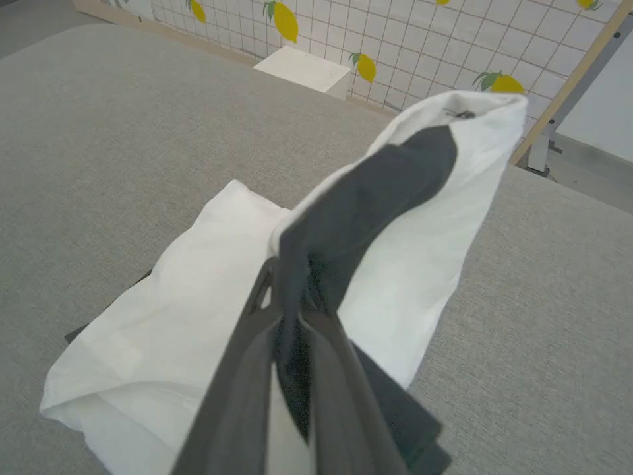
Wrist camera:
Relative to the camera, point <384, 30> sits at a depth of 753 millimeters.
In this image, the depth of point <506, 303> is roughly 257 millimeters.
Point <58, 140> lies at roughly 322 millimeters from the camera.
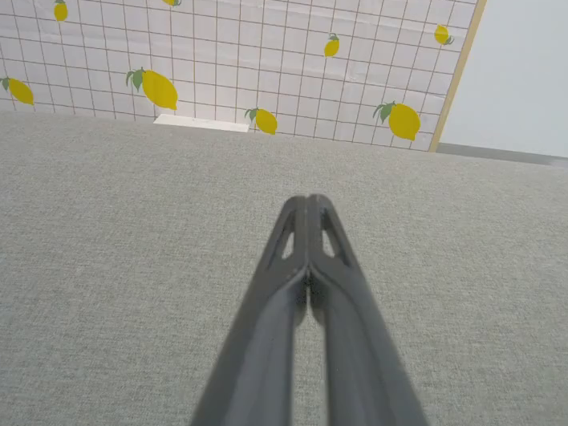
Relative to the camera, point <492, 126> sits at a depth of 1088 millimeters.
In this image, the depth of point <79, 216> is roughly 290 millimeters.
Point <87, 347> lies at roughly 212 millimeters from the camera.
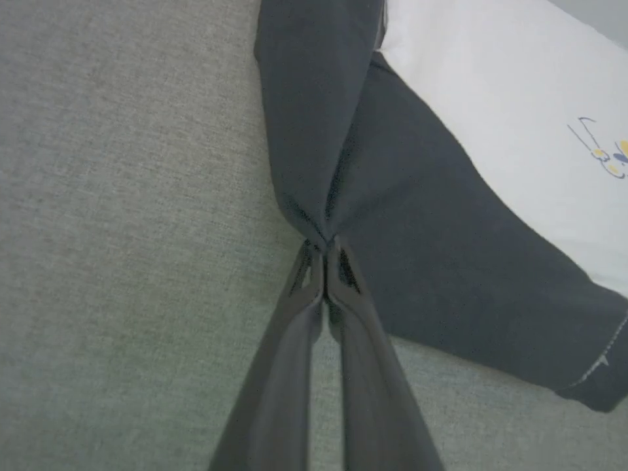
Relative to the camera, point <183, 208> sits at a depth of 136 millimeters.
In this image, the depth of point <85, 75> is roughly 136 millimeters.
Point <437, 154> lies at roughly 181 millimeters from the camera.
